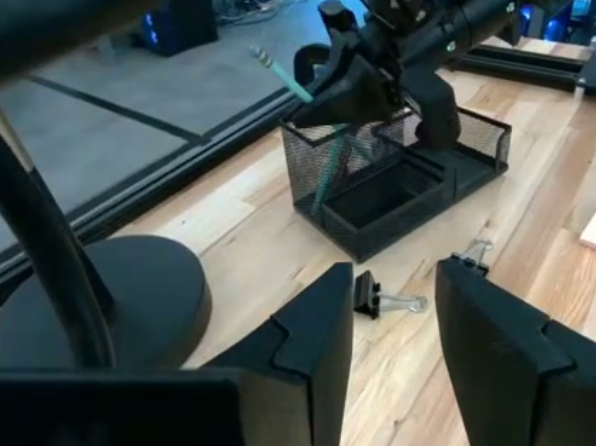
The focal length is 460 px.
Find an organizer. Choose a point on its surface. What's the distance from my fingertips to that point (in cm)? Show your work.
Where the fingertips would meet: at (398, 284), depth: about 11.0 cm
Organizer: at (375, 183), depth: about 44.0 cm
Forward = object depth - fingertip depth = 44.0 - 11.0 = 33.0 cm
Right of the fingertips: about 0.9 cm
Down from the fingertips: about -3.9 cm
Total distance = sqrt(forward^2 + right^2 + down^2) = sqrt(33.0^2 + 0.9^2 + (-3.9)^2) = 33.2 cm
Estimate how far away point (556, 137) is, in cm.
54.5
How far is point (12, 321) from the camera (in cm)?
32.9
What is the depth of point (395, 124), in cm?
43.9
